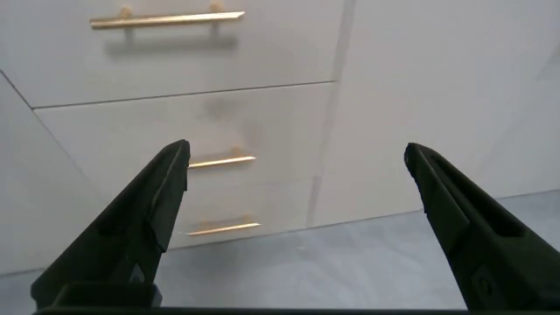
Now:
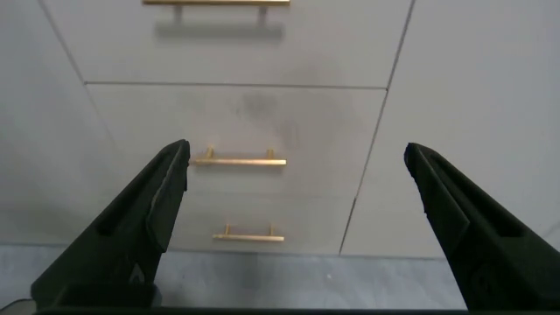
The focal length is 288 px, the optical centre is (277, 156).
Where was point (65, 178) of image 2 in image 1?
[21, 206]
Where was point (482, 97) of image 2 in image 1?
[413, 79]
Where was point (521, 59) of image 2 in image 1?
[439, 46]
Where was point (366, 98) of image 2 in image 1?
[317, 91]
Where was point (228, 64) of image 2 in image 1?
[186, 76]
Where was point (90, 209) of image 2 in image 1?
[54, 230]
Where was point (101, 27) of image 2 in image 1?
[48, 54]
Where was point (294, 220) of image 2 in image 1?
[264, 205]
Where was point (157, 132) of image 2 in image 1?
[121, 147]
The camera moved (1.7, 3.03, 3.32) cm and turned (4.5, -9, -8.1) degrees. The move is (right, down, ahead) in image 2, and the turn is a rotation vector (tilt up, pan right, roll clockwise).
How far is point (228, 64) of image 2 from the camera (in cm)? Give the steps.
Same point in image 1: (186, 76)
Lens distortion: small
Without the rotation = (186, 76) rotated by (-4.5, 9, 8.1) degrees = (245, 94)
Shift in y = 94 − 64 = 30 px
Pixels from centre = 94 − 156 = -62 px
Depth = (focal length × move down − pixels from centre × move ahead) / shift = (288 × 3.03 − (-62) × 3.32) / 30 = (872.64 − (-205.84)) / 30 = 1078.48 / 30 = 35.9 cm
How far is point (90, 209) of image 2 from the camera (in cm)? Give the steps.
Same point in image 1: (54, 230)
Lens distortion: small
Without the rotation = (54, 230) rotated by (-4.5, 9, 8.1) degrees = (107, 219)
Shift in x = 107 − 90 = 17 px
Pixels from centre = 107 − 277 = -170 px
Depth = (focal length × move right − pixels from centre × move ahead) / shift = (288 × 1.7 − (-170) × 3.32) / 17 = (489.6 − (-564.4)) / 17 = 1054 / 17 = 62.0 cm
